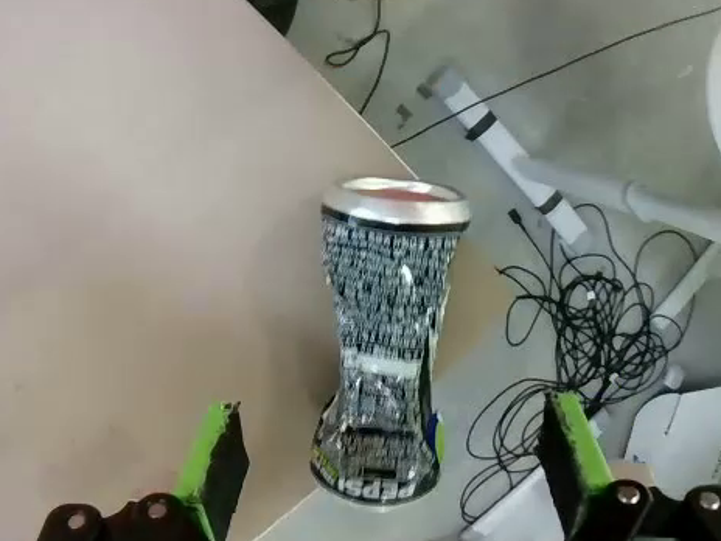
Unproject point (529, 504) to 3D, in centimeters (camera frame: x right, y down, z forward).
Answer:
(42.3, 59.9, 129.7)

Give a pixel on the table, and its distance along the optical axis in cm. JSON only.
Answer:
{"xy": [72, 176], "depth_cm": 19.2}

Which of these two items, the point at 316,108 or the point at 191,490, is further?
the point at 316,108

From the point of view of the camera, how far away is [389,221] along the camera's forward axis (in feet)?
0.527

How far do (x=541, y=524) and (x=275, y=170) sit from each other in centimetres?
130.9

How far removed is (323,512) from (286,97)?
1.259 meters

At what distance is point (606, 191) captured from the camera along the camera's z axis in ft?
2.523

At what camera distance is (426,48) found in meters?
1.044

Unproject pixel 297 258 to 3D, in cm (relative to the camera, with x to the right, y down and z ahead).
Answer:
(-2.4, -0.4, 21.3)

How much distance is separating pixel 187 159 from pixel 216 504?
0.127m

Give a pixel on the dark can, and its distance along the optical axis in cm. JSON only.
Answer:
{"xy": [386, 338], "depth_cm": 17.9}

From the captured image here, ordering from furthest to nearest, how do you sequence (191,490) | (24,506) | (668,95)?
(668,95), (24,506), (191,490)

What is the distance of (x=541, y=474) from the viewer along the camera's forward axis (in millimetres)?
1319

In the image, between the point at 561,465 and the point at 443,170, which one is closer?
the point at 561,465

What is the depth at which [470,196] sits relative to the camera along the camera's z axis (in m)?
1.123

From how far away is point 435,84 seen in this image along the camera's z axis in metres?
1.044

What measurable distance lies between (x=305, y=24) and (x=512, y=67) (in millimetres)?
432

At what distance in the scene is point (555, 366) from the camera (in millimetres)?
1262

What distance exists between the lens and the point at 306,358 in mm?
224
